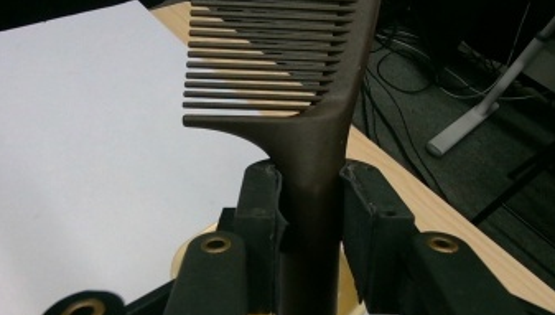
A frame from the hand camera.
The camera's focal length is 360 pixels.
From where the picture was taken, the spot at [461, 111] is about 61 in away.
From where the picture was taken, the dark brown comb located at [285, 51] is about 4 in away.
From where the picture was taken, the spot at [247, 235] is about 3 in away.
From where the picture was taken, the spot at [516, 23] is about 56 in away.
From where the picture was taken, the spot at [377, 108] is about 58 in away.
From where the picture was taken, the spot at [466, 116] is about 58 in away.
